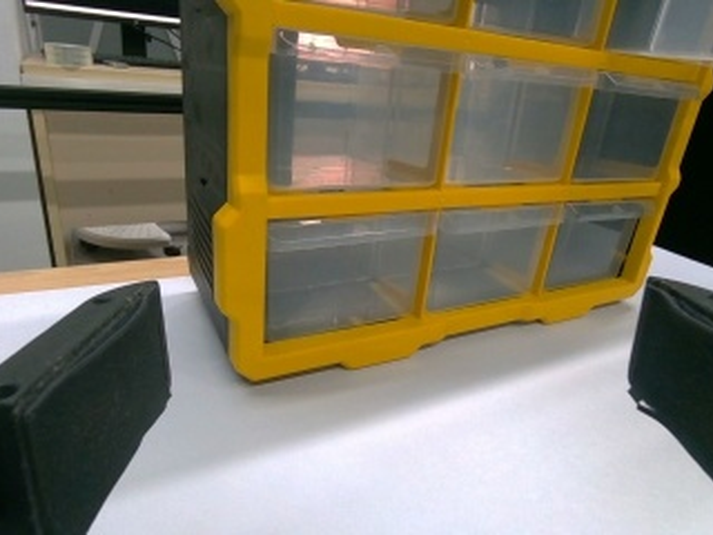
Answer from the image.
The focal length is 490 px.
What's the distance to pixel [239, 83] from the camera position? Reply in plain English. In camera coordinates, pixel [239, 83] has a depth of 22.1 cm.
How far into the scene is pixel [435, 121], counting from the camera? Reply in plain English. From the viewpoint of this photo, pixel [435, 121] is 29.0 cm away.
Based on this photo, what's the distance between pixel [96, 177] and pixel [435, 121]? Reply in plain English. Between pixel [96, 177] and pixel [435, 121], the distance is 125.0 cm.
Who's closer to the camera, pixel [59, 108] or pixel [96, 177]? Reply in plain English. Pixel [59, 108] and pixel [96, 177] differ in depth, and the closer of them is pixel [59, 108].
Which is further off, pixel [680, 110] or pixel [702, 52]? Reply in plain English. Looking at pixel [680, 110] and pixel [702, 52], the one further back is pixel [680, 110].
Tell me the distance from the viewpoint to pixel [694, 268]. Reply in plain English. Pixel [694, 268] sits 57.8 cm from the camera.
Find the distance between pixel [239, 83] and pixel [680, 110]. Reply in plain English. The actual distance between pixel [239, 83] and pixel [680, 110] is close to 37.3 cm.
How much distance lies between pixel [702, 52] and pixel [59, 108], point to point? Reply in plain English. A straight line from pixel [702, 52] to pixel [59, 108] would be 98.4 cm long.
